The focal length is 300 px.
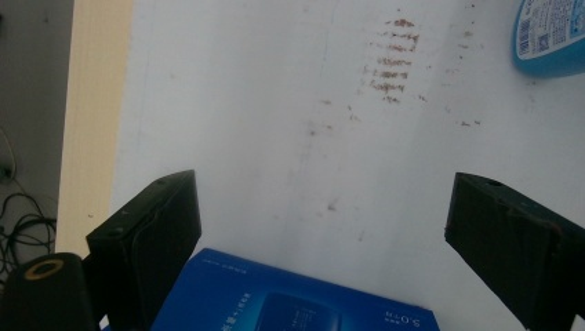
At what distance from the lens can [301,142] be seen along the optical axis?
0.293 metres

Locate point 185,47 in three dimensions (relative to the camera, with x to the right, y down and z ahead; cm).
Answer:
(-10.8, -11.9, 30.0)

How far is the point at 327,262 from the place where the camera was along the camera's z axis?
30.6 centimetres

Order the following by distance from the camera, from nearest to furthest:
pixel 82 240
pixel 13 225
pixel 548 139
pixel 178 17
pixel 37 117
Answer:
pixel 548 139, pixel 178 17, pixel 82 240, pixel 37 117, pixel 13 225

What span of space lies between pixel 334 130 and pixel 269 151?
0.067 meters

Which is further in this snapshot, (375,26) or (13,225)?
(13,225)

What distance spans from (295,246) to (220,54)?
0.681 ft

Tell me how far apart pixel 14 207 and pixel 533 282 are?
1721mm

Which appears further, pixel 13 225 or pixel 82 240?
pixel 13 225

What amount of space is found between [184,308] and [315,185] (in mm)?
155

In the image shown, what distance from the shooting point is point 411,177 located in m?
0.279

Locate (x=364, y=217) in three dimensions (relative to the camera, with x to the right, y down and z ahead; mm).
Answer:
(70, 50, 293)

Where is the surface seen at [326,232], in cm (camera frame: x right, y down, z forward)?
(3.4, 6.7, 30.2)

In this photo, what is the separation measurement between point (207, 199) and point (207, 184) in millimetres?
17

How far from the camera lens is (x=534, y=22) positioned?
219 mm

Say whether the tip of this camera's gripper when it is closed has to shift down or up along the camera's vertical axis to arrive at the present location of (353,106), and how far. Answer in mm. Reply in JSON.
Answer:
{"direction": "up", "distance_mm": 63}

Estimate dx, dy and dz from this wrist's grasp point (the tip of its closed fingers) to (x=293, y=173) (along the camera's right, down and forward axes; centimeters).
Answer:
(-0.9, -0.1, 18.5)

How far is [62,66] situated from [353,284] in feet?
4.356

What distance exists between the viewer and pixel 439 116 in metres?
0.267

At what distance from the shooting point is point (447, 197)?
27.6cm

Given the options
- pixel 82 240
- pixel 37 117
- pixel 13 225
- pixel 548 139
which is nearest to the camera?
pixel 548 139

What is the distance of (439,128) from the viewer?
0.268 metres

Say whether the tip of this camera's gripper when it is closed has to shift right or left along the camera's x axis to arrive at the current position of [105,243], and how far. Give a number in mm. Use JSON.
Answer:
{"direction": "left", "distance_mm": 47}

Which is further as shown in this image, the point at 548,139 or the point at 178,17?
the point at 178,17

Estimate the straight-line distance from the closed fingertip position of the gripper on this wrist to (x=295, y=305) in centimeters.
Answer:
18.0

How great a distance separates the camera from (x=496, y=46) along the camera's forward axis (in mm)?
251

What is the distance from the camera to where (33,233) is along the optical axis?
49.63 inches
